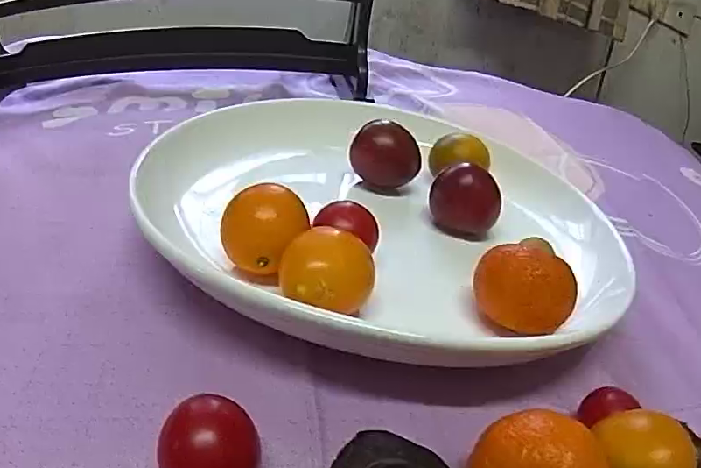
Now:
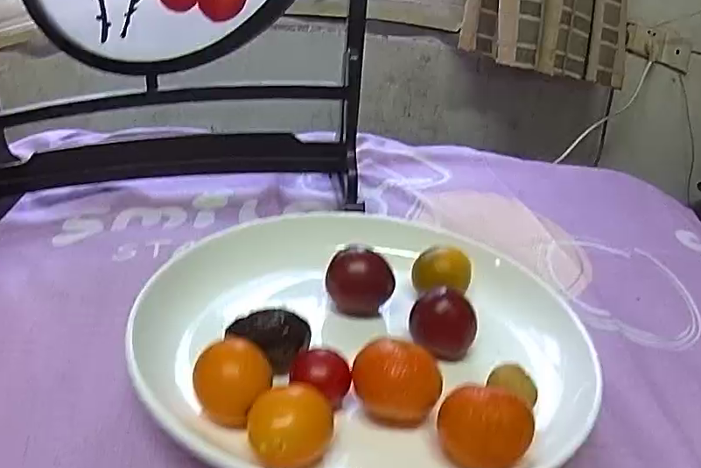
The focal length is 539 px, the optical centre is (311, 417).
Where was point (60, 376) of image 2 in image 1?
[49, 237]
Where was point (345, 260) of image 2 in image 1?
[371, 132]
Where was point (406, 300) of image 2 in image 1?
[424, 181]
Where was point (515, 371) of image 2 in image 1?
[548, 245]
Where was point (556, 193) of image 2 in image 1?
[563, 117]
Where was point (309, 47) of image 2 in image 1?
out of view
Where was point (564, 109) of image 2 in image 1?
[561, 58]
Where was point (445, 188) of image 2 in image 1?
[452, 100]
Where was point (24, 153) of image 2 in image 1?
[16, 47]
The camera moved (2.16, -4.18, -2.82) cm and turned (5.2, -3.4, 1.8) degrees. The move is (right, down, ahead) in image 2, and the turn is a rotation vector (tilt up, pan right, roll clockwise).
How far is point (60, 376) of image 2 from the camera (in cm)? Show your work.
In image 1: (49, 237)
Lens distortion: too large to triangulate
Depth: about 28.4 cm
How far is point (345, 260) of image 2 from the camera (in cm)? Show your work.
In image 1: (371, 132)
Lens distortion: too large to triangulate
Depth: about 30.9 cm
